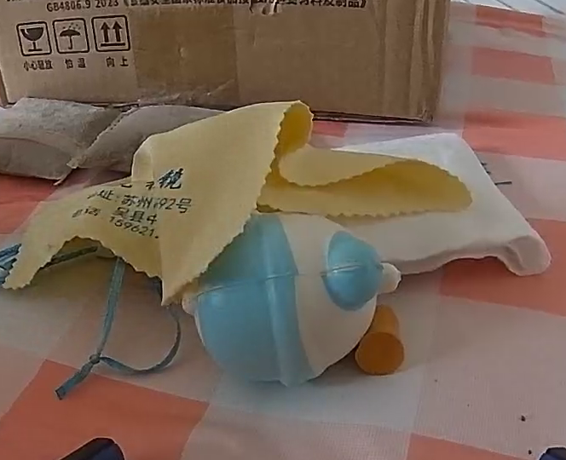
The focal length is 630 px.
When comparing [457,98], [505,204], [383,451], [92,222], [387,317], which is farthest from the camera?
[457,98]

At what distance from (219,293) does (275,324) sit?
1.6 centimetres

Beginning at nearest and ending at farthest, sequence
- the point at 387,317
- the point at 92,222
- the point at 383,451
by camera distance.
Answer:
the point at 383,451 → the point at 387,317 → the point at 92,222

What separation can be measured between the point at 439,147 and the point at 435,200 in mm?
63

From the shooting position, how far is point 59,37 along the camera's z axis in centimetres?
31.5

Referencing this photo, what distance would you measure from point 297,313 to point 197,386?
0.042 meters

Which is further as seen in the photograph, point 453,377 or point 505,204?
point 505,204

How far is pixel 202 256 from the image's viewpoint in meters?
0.158

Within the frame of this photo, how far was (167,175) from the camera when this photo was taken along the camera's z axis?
0.630 ft

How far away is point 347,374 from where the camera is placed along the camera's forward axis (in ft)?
0.559

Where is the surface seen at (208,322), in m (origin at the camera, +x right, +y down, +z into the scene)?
(-0.019, 0.023, 0.156)

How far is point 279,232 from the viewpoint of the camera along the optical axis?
156mm

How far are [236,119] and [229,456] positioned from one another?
97mm

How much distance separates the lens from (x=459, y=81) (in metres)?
0.360

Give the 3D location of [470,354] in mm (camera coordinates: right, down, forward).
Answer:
(54, 35, 174)

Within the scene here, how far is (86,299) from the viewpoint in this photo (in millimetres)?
204

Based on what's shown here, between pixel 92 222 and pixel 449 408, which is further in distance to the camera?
pixel 92 222

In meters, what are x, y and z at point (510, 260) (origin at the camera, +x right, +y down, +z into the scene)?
(0.074, 0.009, 0.199)

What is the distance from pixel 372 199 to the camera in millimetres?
201

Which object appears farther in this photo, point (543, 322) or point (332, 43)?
point (332, 43)

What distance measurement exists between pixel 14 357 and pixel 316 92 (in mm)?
189

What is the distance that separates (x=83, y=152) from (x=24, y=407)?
145 millimetres

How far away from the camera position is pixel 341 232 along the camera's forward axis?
161 mm
